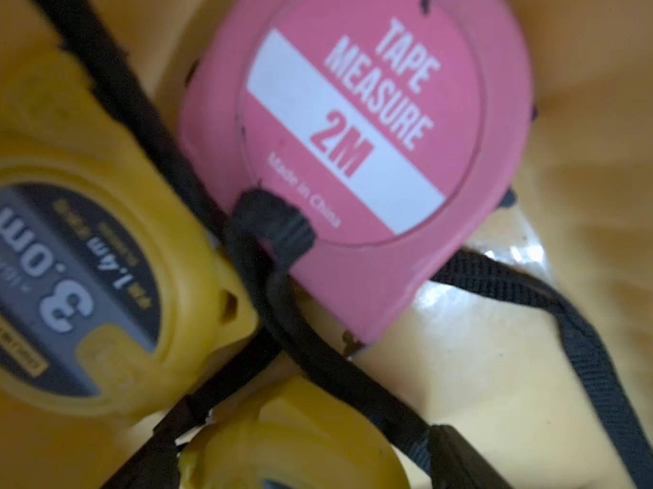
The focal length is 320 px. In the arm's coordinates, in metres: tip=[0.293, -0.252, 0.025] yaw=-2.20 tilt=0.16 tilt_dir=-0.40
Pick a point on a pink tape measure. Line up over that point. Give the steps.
Pink tape measure: at (359, 98)
Going straight down, the gripper lands at: (299, 446)
Error right in the image ≈ 0.011 m
Error up in the image ≈ 0.086 m
Image right, in the arm's axes = (cos(yaw), sin(yaw)) = (cos(-2.20), sin(-2.20)) = (-0.589, -0.808)
Image up, in the arm's axes = (-sin(yaw), cos(yaw)) = (0.808, -0.589)
Move = error right × image right + error up × image up = 0.011 × (-0.589, -0.808) + 0.086 × (0.808, -0.589) = (0.063, -0.060) m
New position = tip + move = (0.293, -0.252) + (0.063, -0.060) = (0.356, -0.312) m
Length of the move = √(0.063² + (-0.060)²) = 0.087 m
Already lined up (within 0.02 m)? 0.087 ≥ 0.02, so no
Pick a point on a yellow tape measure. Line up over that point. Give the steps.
Yellow tape measure: at (91, 299)
Going straight down, the gripper lands at: (299, 446)
Error right in the image ≈ -0.037 m
Error up in the image ≈ 0.054 m
Image right, in the arm's axes = (cos(yaw), sin(yaw)) = (cos(-2.20), sin(-2.20)) = (-0.589, -0.808)
Image up, in the arm's axes = (-sin(yaw), cos(yaw)) = (0.808, -0.589)
Move = error right × image right + error up × image up = -0.037 × (-0.589, -0.808) + 0.054 × (0.808, -0.589) = (0.065, -0.002) m
New position = tip + move = (0.293, -0.252) + (0.065, -0.002) = (0.358, -0.254) m
Length of the move = √(0.065² + (-0.002)²) = 0.065 m
Already lined up (within 0.02 m)? 0.065 ≥ 0.02, so no
